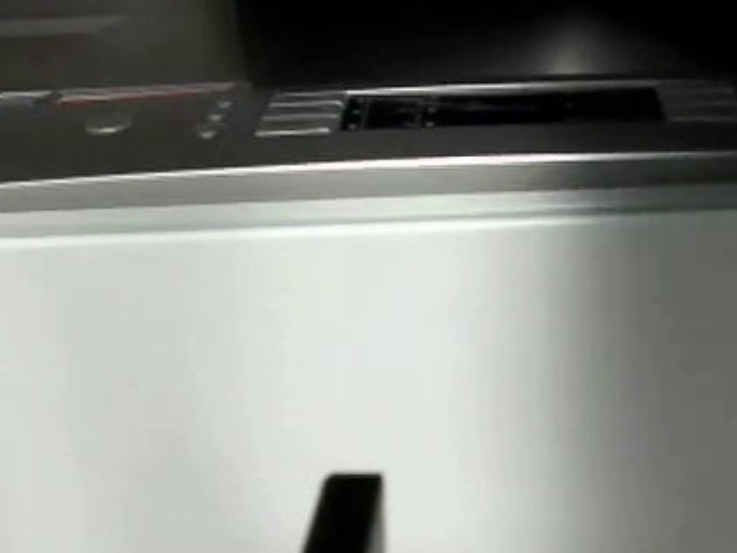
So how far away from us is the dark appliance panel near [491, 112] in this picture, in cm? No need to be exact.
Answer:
about 50 cm
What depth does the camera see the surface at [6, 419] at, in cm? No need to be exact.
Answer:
about 44 cm
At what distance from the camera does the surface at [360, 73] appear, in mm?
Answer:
about 582 mm
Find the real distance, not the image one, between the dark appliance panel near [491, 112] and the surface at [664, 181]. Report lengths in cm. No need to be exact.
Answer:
about 10 cm
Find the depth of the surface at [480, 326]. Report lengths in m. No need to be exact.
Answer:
about 0.42 m
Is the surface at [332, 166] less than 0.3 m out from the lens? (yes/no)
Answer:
no
